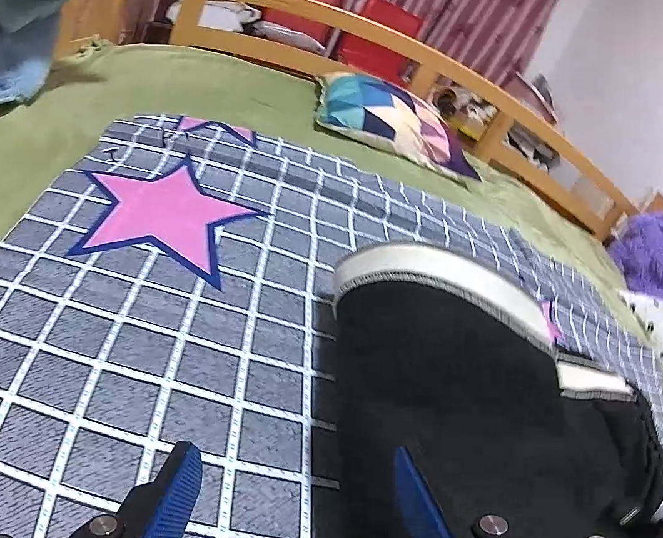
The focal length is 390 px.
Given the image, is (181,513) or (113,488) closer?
(181,513)

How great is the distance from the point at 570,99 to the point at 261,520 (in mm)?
2669

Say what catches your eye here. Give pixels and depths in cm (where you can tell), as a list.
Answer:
- black pants (455, 417): 21.4 cm
- purple plush toy (658, 255)
- pink star (164, 217): 31.4 cm
- grey checked blanket (54, 392): 16.0 cm
- patchwork cushion (392, 120): 74.0 cm

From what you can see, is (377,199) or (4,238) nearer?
(4,238)

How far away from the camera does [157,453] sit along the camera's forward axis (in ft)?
0.53

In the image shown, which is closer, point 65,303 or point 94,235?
point 65,303

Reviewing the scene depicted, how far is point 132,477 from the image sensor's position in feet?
0.48

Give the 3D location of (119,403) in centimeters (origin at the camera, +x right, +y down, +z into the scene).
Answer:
(-11.3, 6.8, 17.5)

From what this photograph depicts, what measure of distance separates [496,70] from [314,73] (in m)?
1.85

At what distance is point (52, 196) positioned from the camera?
277 millimetres

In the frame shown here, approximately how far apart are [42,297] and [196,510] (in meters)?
0.17

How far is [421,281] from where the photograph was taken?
0.26 meters

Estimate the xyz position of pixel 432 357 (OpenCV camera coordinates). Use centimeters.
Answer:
(6.3, 5.3, 23.0)

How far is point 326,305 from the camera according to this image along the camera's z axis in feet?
1.02

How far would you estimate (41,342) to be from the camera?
17.9 cm

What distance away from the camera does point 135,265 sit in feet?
0.85

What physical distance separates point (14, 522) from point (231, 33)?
3.588ft

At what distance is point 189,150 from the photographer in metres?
0.40
